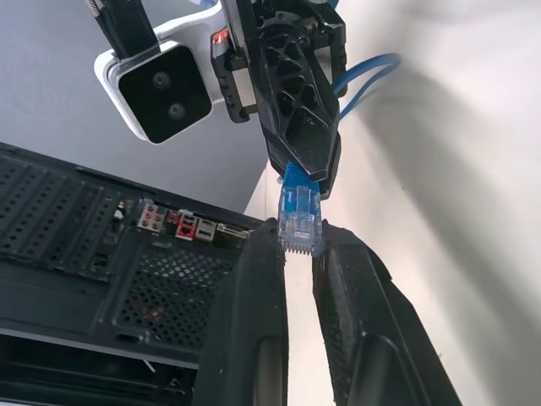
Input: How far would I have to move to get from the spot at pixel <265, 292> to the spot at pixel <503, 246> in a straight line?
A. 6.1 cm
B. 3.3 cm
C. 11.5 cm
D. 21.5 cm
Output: C. 11.5 cm
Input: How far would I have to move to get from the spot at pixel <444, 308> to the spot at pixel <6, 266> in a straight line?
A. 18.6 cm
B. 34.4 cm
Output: B. 34.4 cm
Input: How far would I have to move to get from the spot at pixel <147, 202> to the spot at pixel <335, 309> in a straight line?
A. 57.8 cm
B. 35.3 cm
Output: B. 35.3 cm
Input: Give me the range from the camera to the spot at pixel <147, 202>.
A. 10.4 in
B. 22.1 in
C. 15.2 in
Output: C. 15.2 in
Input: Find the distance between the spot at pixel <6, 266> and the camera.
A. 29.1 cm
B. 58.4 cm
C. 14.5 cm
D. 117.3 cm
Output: A. 29.1 cm
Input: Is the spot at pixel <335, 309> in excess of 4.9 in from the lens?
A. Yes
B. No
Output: B. No
